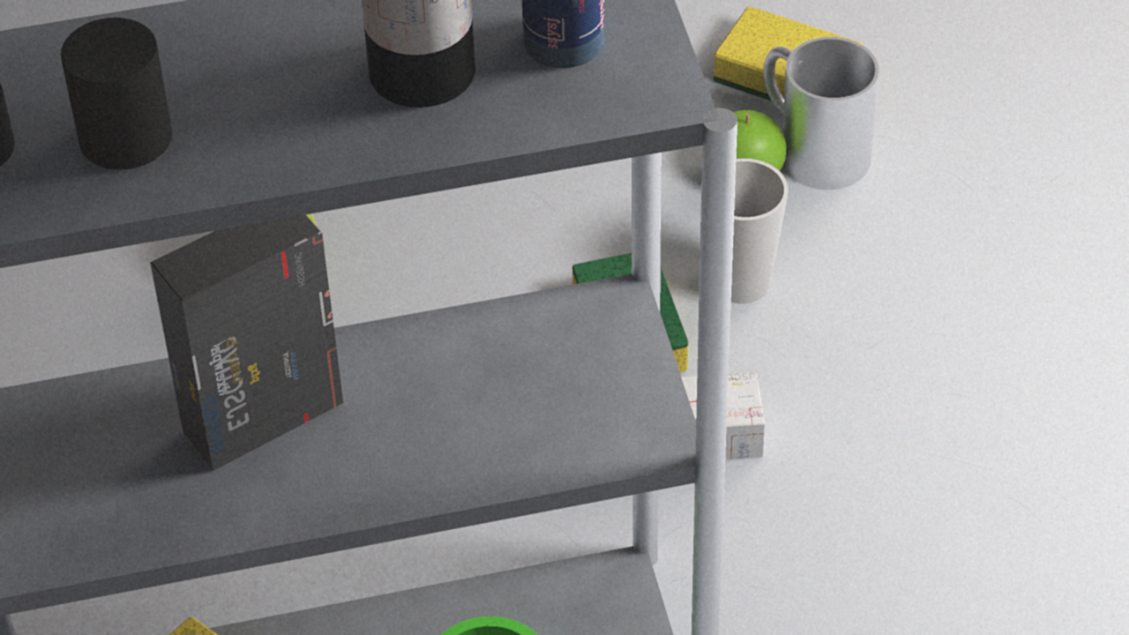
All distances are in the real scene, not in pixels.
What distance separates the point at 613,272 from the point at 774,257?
0.131 meters

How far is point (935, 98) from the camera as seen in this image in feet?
7.998

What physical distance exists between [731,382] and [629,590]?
0.655 feet

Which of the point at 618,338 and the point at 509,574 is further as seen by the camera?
the point at 509,574

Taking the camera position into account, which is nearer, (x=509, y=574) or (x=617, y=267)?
(x=509, y=574)

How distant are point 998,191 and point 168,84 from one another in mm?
988

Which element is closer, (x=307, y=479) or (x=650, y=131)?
(x=650, y=131)

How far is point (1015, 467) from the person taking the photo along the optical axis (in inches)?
85.19

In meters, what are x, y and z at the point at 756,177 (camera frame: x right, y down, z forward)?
(0.154, -0.112, 2.246)

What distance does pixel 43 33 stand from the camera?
1598mm

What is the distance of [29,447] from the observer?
178.5cm

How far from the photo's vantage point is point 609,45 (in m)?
1.581

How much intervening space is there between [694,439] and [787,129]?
0.625 metres

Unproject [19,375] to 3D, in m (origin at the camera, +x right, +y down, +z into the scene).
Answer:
(-0.438, 0.046, 2.248)

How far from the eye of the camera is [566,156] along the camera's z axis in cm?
153.4

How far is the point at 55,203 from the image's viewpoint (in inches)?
59.36

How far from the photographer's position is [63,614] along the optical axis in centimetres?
209.0

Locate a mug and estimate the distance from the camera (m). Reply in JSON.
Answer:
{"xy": [826, 109], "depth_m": 2.297}

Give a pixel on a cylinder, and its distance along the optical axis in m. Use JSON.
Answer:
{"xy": [116, 93], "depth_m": 1.481}
